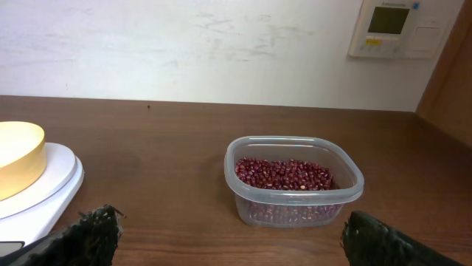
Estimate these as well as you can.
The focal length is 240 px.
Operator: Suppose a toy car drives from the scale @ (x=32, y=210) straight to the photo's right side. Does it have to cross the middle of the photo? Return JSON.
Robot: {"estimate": "yes"}
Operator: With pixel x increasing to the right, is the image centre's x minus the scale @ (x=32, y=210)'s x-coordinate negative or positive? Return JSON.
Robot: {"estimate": "positive"}
